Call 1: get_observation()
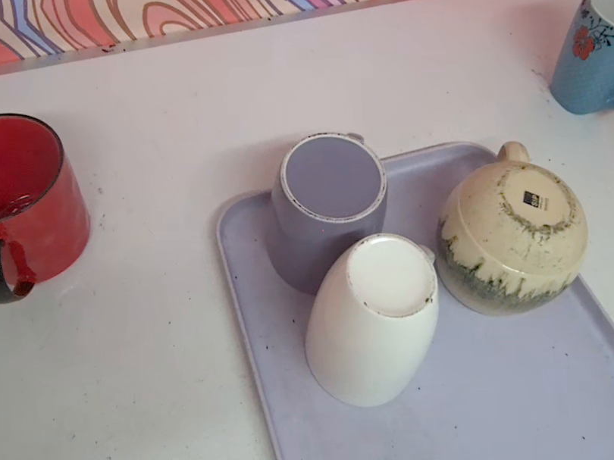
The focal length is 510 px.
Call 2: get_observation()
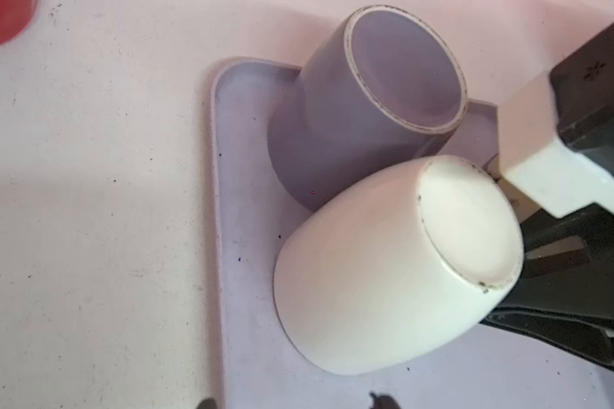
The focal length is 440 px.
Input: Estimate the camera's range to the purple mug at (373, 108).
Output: 20.0 cm
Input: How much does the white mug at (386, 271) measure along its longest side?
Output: 11.9 cm
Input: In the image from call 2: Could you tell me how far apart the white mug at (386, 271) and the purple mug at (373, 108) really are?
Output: 6.9 cm
